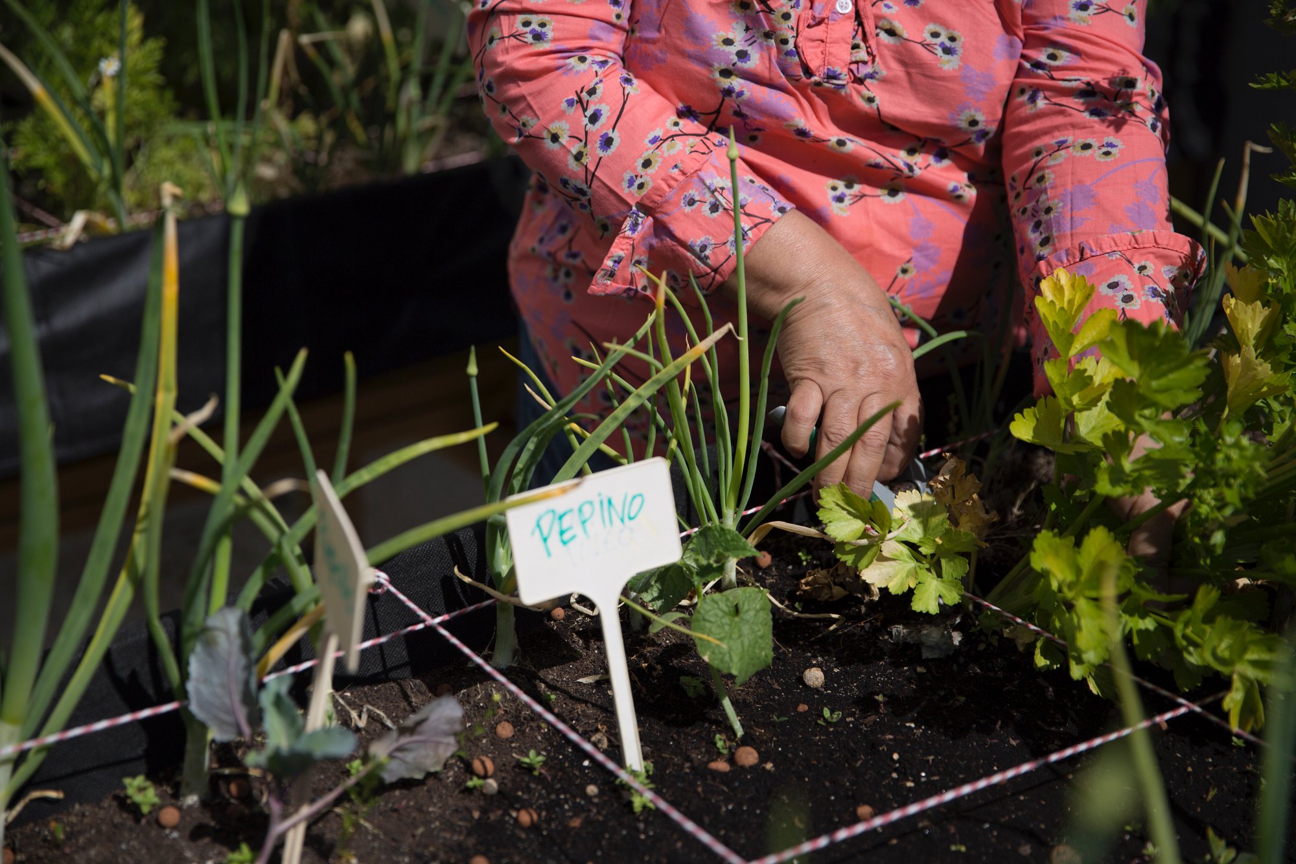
<question>From the white label stake near 599,557, how far is pixel 480,630 (millimetres)? Just the number.</question>
<answer>126</answer>
<question>Find the depth of the white label stake near 599,557. Report lengths in millimetres. Just the number.</question>
<answer>731</answer>
<question>farther from camera: pixel 480,630 than pixel 906,219? Yes or no?</question>
<answer>no</answer>
<question>Measure how far pixel 591,85 and pixel 906,219 are from each other. Report lengths in millimetres. Just the number.</question>
<answer>234</answer>
<question>What distance separates pixel 978,662 from the camera (millimetres)? Just the number.</question>
<answer>847</answer>
